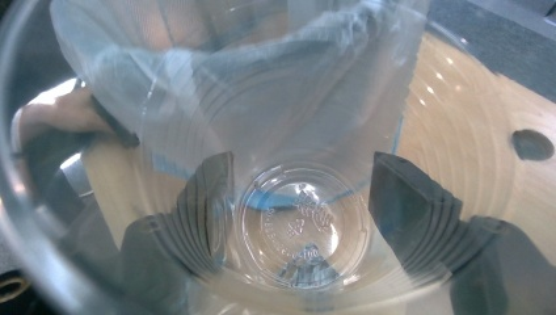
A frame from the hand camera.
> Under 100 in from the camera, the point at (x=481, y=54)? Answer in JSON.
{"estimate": true}
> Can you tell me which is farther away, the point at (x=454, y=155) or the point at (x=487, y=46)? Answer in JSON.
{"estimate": "point at (x=487, y=46)"}
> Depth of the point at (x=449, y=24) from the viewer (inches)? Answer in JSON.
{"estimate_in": 53.7}
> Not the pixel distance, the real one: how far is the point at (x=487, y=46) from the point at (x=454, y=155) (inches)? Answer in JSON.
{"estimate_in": 48.9}
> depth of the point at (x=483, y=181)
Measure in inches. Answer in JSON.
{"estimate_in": 14.1}
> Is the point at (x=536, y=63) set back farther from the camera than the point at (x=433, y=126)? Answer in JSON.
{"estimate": true}
